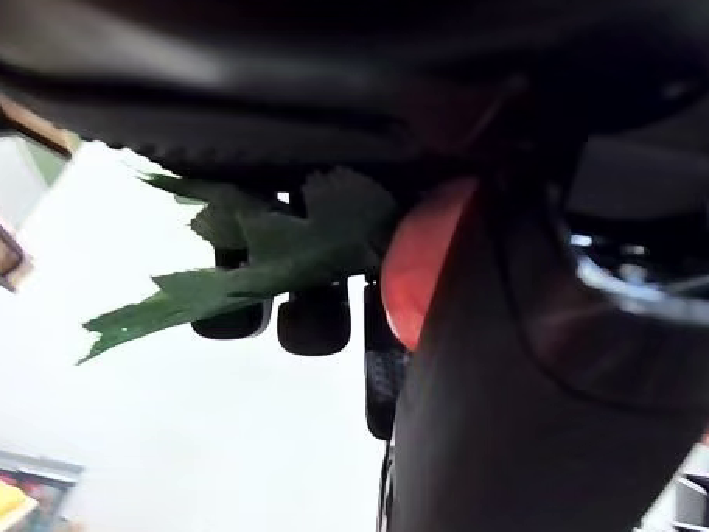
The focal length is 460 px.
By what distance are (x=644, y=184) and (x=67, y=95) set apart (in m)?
0.068

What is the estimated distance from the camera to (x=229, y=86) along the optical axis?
53mm

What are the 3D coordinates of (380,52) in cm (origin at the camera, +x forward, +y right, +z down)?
(4.9, 0.3, -2.2)

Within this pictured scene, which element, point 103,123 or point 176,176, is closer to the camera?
point 103,123

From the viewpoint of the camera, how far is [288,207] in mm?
105

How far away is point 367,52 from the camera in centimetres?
4.9

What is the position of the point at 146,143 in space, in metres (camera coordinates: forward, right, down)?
(0.063, -0.028, -0.016)

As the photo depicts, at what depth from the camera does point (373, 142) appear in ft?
0.186

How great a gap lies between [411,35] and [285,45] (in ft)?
0.042

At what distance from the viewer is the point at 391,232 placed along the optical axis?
3.61 inches

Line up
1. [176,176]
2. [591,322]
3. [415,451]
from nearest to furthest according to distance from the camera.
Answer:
1. [591,322]
2. [415,451]
3. [176,176]

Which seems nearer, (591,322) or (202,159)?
(591,322)

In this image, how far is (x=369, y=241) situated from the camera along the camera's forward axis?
9.7 centimetres

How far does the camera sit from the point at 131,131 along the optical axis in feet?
0.199

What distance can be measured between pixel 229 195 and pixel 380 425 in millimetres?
76

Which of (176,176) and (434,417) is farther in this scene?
(176,176)

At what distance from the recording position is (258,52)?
5.0cm

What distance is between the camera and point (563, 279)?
4.4 centimetres

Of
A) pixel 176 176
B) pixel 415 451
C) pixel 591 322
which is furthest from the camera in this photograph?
pixel 176 176

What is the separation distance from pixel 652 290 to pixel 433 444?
0.104ft

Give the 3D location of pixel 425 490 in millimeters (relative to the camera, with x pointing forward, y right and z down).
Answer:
(62, 10, 31)

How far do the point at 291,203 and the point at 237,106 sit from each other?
0.049 metres
